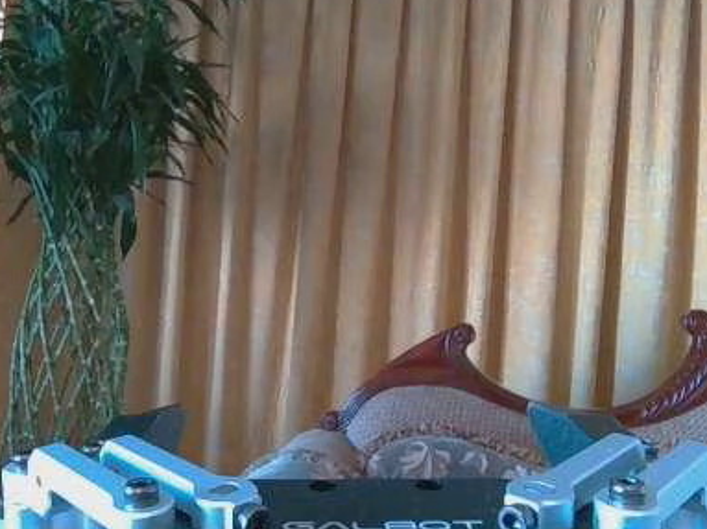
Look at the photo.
Question: i need the depth for point x=676, y=253
Use meters. A rough figure will do.
Answer: 2.3 m

Question: Range to point x=635, y=155, in meters? A rough figure will do.
Answer: 2.3 m

Question: For point x=423, y=166 and point x=115, y=223, which is farther from the camera?
Answer: point x=423, y=166

Question: What's the distance to point x=534, y=148 from the camera position, in meters? A rough figure will do.
Answer: 2.4 m

Question: Camera distance of point x=407, y=271, in meters? A rough figure will do.
Answer: 2.5 m

Question: Report the depth value at point x=98, y=148. Use meters. A rough figure will do.
Answer: 1.8 m

Question: What's the straight distance from point x=676, y=253 over to point x=98, y=148, in meters? A rough figure will do.
Answer: 1.7 m

Question: Point x=115, y=223 is how far from point x=423, y=166, in meters? A rough figure will do.
Answer: 1.0 m

